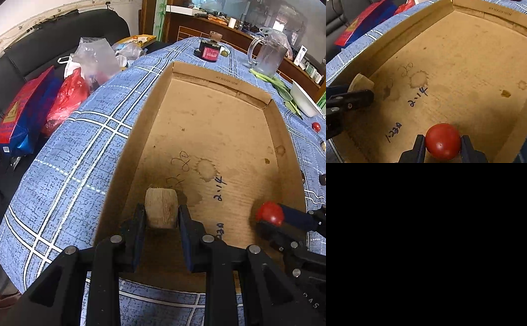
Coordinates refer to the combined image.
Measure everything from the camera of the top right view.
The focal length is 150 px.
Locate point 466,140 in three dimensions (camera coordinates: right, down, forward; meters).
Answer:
(0.029, 0.044, 0.100)

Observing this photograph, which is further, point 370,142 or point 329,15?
point 329,15

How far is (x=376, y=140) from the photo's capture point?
145 mm

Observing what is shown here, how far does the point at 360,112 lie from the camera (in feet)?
0.564

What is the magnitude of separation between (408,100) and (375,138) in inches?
2.31

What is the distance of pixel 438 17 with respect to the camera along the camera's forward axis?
0.863 feet

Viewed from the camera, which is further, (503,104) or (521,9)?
(521,9)

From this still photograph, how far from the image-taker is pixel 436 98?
0.161m

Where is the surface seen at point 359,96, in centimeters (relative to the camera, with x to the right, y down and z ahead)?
(-6.9, 1.3, 13.9)

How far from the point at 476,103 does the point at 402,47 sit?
14.5cm

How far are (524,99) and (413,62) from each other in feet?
0.496

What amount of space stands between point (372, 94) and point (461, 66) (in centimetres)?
11.2

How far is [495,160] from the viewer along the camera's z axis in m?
0.108

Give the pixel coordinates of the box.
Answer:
[467, 69]

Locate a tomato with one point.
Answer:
(442,144)

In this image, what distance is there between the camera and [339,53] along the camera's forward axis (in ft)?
0.840

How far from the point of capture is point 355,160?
0.112m

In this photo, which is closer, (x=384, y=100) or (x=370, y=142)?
(x=370, y=142)

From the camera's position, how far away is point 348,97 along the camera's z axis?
128mm
